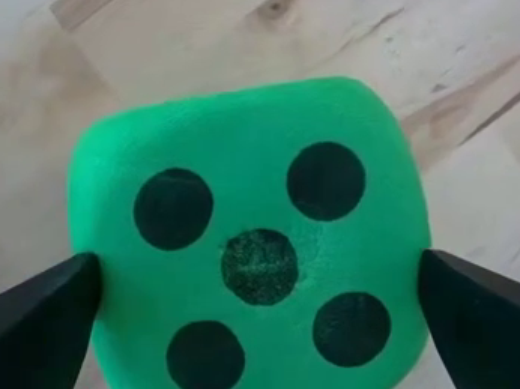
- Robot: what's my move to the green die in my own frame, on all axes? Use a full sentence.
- Reaching the green die means the fingers travel 0.3 centimetres to the left, 0.4 centimetres up and 0.1 centimetres back.
